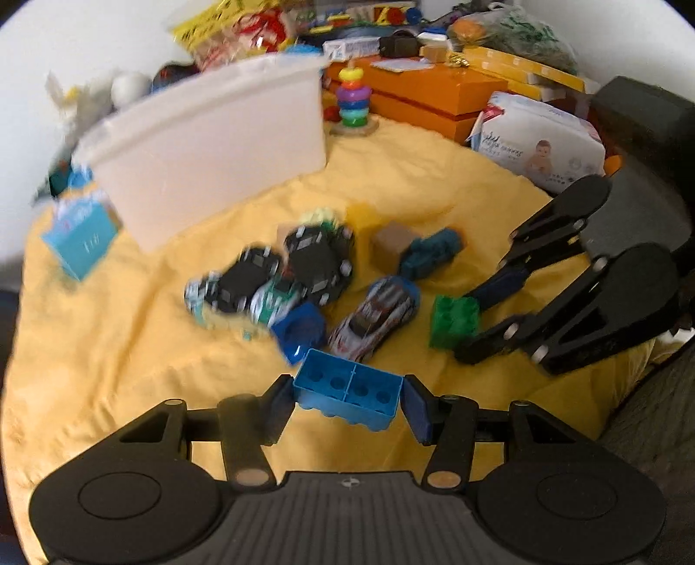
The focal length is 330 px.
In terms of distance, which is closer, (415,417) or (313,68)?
(415,417)

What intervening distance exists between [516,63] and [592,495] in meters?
0.536

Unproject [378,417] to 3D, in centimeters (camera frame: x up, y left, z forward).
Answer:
(-4.7, -1.4, 13.7)

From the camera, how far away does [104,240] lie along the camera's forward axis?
0.302 m

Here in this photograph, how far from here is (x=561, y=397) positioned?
16.7cm

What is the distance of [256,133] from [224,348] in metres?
0.207

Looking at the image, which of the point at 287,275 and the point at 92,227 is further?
the point at 92,227

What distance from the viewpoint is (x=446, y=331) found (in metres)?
0.194

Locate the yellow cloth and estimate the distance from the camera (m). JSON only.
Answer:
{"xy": [108, 347], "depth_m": 0.214}

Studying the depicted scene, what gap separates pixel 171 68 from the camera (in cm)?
46.8

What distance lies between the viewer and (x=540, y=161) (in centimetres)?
29.7

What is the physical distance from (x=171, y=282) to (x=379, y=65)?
0.417 meters

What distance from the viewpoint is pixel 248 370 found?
207 mm

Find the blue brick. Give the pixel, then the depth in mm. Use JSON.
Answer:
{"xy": [347, 400], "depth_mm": 143}

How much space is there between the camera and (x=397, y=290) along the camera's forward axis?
0.685ft

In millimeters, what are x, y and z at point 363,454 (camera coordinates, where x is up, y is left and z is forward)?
(-80, -9, 166)

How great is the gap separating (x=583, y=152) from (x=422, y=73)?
23.5 cm

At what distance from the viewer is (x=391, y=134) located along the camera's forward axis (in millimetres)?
403

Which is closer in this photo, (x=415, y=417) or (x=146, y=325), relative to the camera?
(x=415, y=417)
